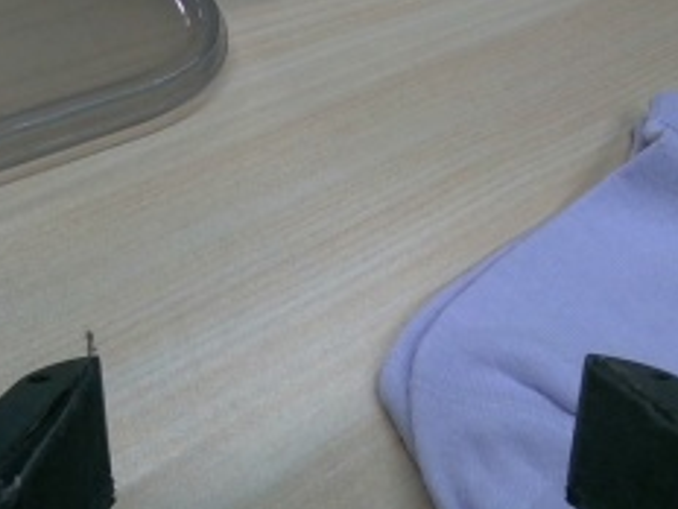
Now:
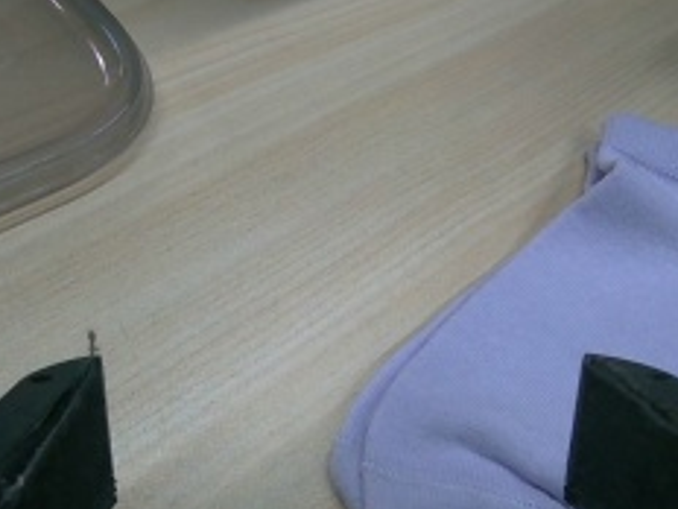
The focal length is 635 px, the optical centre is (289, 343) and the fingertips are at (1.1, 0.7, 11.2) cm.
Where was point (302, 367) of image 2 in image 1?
[356, 295]
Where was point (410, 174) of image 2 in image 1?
[464, 134]
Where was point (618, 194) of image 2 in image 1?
[662, 161]
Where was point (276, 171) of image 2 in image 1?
[338, 122]
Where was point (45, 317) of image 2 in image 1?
[122, 233]
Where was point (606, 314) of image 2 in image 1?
[644, 272]
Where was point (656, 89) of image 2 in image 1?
out of view
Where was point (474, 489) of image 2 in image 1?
[513, 410]
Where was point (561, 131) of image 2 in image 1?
[610, 107]
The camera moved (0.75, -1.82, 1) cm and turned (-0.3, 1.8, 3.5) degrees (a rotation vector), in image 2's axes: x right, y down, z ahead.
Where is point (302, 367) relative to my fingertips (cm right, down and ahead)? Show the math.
In image 1: (356, 295)
Lens distortion: small
With the camera's turn undone = (356, 295) rotated by (0.3, -1.8, -3.5) degrees = (333, 288)
Shift in y = 288 - 367 = -79 px
Pixels from centre = 288 - 343 = -55 px
Depth = (focal length * move down - pixels from centre * move ahead) / shift = (635 * (-1.82) - (-55) * 1) / (-79) = (-1155.7 - (-55)) / (-79) = -1100.7 / (-79) = 13.9 cm
Right of the camera = (x - centre x) * depth / focal length = (302 - 289) * 13.9 / 635 = 0.3 cm
Down from the camera = (y - centre y) * depth / focal length = (367 - 343) * 13.9 / 635 = 0.5 cm
From the fingertips = (right, down, depth) - fingertips = (0.3, 0.5, 13.9) - (1.1, 0.7, 11.2) = (-0.8, -0.2, 2.7) cm
Between the fingers? no
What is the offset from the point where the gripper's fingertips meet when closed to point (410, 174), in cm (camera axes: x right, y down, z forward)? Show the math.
In image 1: (464, 134)
Lens distortion: small
With the camera's turn undone = (464, 134) rotated by (0.3, -1.8, -3.5) degrees = (430, 122)
Shift in y = 122 - 174 = -52 px
Pixels from centre = 122 - 343 = -221 px
Depth = (focal length * move down - pixels from centre * move ahead) / shift = (635 * (-1.82) - (-221) * 1) / (-52) = (-1155.7 - (-221)) / (-52) = -934.7 / (-52) = 18.0 cm
Right of the camera = (x - centre x) * depth / focal length = (410 - 289) * 18.0 / 635 = 3.4 cm
Down from the camera = (y - centre y) * depth / focal length = (174 - 343) * 18.0 / 635 = -4.8 cm
From the fingertips = (right, down, depth) - fingertips = (3.4, -4.8, 18.0) - (1.1, 0.7, 11.2) = (2.3, -5.5, 6.8) cm
Between the fingers? no
